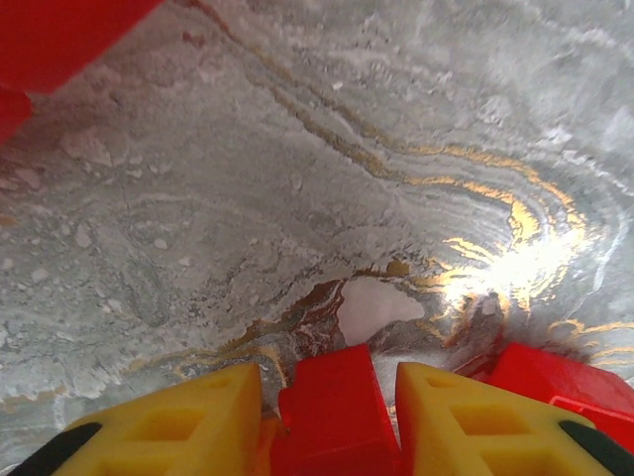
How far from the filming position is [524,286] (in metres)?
0.097

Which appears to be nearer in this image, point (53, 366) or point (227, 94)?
point (227, 94)

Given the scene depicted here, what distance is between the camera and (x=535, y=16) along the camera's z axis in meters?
0.078

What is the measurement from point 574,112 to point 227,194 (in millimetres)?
78

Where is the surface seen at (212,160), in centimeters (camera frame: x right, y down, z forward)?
(-2.4, -1.7, 8.6)

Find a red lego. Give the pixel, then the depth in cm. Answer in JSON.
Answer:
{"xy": [332, 427], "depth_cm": 7.9}

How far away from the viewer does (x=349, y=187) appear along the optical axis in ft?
0.290

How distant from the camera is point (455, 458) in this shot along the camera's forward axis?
0.178 feet

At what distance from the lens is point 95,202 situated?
0.089 metres

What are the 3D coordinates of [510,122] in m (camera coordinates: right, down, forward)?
(0.041, -0.025, 0.084)

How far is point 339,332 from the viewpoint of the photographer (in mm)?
100

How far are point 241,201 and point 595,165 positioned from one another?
0.266 ft

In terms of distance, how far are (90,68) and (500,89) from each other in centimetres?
8.6

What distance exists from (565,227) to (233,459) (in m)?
0.088

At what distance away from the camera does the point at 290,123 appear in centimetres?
8.4

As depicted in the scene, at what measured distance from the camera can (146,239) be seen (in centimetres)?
9.1
